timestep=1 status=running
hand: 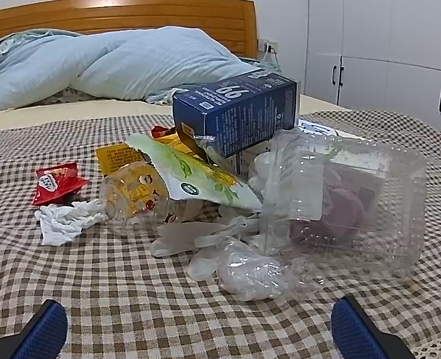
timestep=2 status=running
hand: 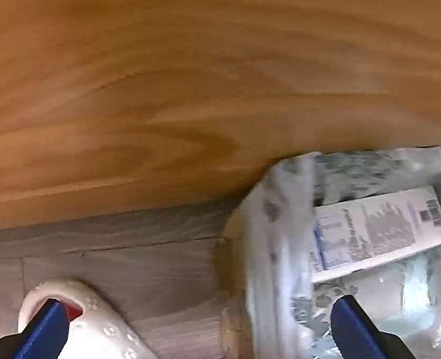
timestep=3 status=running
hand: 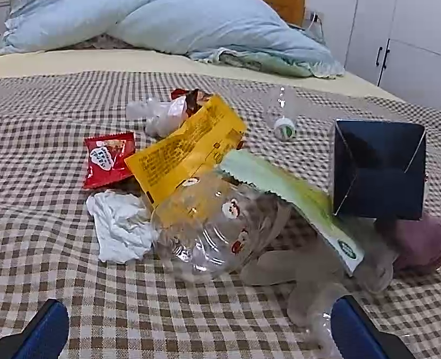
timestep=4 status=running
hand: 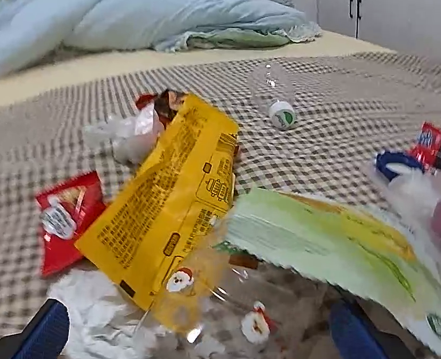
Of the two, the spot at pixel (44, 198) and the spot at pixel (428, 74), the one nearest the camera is the spot at pixel (44, 198).
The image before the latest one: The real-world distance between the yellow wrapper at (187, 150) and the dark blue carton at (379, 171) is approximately 0.6ft.
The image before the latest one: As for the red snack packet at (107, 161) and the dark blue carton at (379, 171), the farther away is the red snack packet.
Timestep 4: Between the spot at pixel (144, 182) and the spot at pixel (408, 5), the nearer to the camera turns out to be the spot at pixel (144, 182).
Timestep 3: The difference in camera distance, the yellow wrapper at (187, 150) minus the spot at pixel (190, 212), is 0.3ft.
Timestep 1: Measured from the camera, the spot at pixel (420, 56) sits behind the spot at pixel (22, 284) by 3.4ft.
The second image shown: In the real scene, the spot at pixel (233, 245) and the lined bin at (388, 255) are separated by 0.5ft, point to point.
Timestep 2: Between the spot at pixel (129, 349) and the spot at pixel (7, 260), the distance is 0.6ft.
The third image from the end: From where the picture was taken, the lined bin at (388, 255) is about 0.8ft away.
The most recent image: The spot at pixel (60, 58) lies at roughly 3.8ft from the camera.
